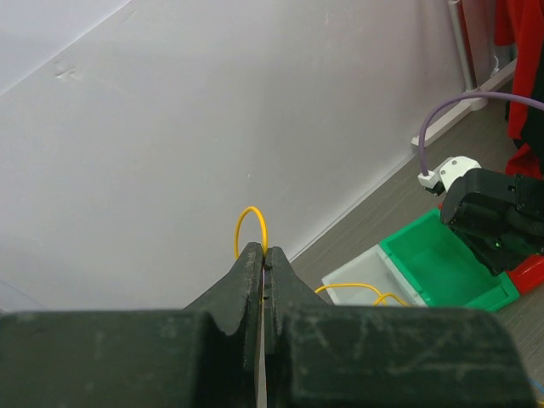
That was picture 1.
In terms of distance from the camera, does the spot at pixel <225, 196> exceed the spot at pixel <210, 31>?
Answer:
Yes
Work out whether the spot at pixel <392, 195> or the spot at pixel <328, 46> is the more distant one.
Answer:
It would be the spot at pixel <392, 195>.
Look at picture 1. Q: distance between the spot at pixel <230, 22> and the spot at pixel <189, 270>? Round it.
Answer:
47 centimetres
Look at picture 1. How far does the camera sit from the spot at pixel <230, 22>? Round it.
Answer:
The camera is 60 centimetres from the spot at pixel <230, 22>.
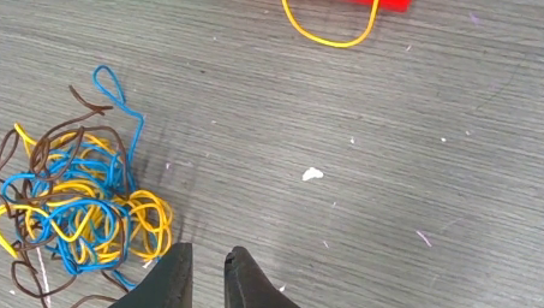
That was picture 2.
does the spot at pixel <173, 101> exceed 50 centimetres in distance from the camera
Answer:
No
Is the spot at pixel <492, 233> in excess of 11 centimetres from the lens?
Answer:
Yes
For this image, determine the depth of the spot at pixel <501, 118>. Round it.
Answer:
Depth: 27 centimetres.
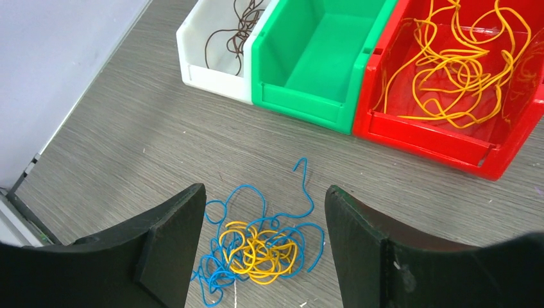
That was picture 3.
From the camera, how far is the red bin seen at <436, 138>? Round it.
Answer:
23 centimetres.
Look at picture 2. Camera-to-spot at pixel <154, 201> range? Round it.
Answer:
That's 29 centimetres.
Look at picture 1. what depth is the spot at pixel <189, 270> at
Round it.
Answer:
Approximately 75 centimetres.
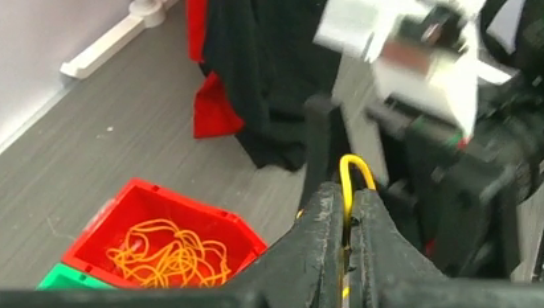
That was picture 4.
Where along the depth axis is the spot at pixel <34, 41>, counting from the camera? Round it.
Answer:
Its depth is about 85 centimetres.
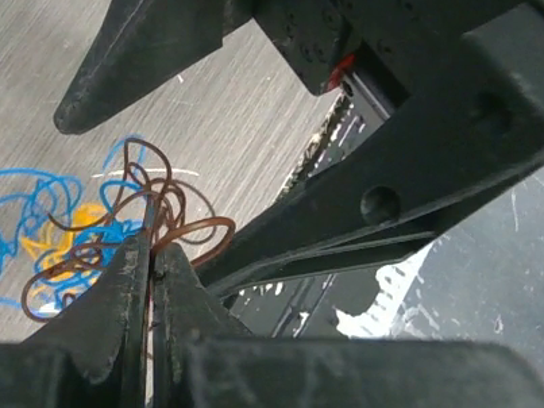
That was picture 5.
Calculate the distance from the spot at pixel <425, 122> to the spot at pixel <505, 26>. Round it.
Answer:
Close to 2 centimetres.
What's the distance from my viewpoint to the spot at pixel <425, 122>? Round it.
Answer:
Maybe 11 centimetres.
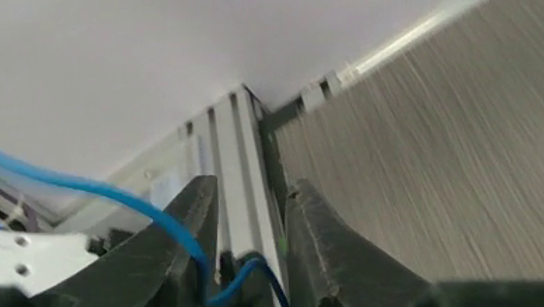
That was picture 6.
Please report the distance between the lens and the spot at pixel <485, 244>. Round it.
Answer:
38 centimetres, roughly.
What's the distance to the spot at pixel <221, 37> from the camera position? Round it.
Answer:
It's roughly 59 centimetres from the lens.
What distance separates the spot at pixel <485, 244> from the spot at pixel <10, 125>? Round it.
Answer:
Somewhere around 48 centimetres.
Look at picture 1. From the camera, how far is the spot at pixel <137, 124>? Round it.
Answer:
Maybe 60 centimetres.
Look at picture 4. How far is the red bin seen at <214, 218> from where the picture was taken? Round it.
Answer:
It's roughly 65 centimetres from the lens.
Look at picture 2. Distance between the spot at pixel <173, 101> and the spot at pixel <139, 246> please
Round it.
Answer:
It's about 9 centimetres.
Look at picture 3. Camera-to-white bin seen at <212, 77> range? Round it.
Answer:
Close to 35 centimetres.
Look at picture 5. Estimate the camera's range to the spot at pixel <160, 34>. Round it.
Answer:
It's 17 centimetres away.
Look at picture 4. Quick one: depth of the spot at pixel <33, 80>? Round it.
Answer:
87 centimetres or so.
